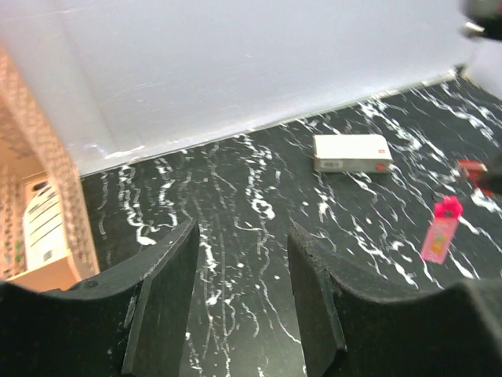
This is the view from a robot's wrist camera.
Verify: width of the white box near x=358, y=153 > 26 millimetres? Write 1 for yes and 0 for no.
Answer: 1
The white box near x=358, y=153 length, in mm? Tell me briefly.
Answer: It's 115 millimetres long.
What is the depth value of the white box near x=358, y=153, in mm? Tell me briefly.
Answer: Estimated at 472 millimetres.
